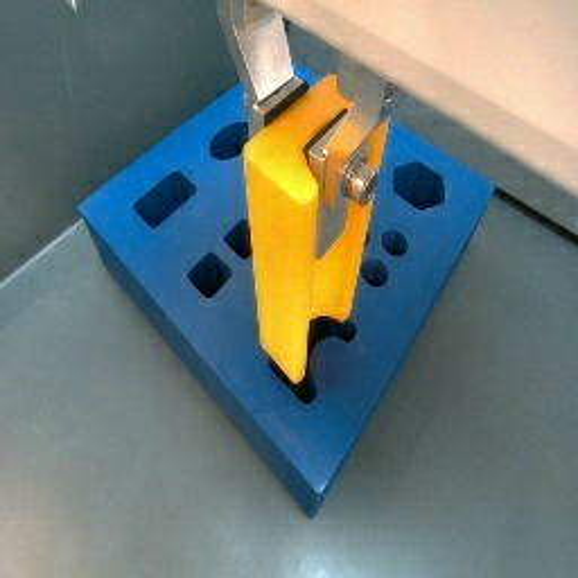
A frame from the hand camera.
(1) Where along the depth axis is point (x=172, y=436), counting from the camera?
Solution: Approximately 9.2in
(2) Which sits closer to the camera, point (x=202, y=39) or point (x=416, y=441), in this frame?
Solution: Point (x=416, y=441)
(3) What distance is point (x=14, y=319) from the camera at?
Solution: Approximately 10.8in
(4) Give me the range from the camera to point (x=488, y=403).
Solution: Approximately 9.7in
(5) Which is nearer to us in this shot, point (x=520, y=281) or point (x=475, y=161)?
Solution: Point (x=520, y=281)
